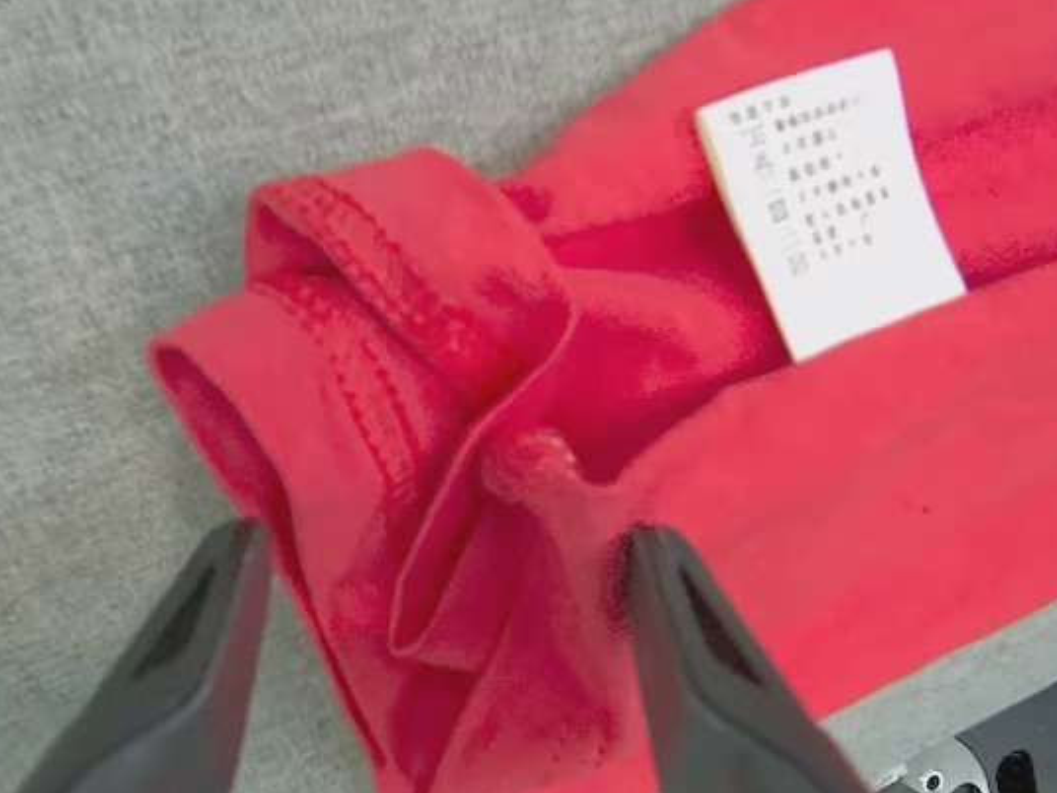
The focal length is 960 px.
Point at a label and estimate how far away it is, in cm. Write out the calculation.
Pixel: (807, 135)
Edges: (790, 78), (874, 329)
Size in pixels = √((874 - 790)² + (329 - 78)²) = 265 px
True size ≈ 3.6 cm
Depth = focal length · true size / size in pixels = 960 · 3.6 / 265 = 13.0 cm
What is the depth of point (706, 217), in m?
0.132
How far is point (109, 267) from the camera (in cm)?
12.1
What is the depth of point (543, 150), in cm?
12.9
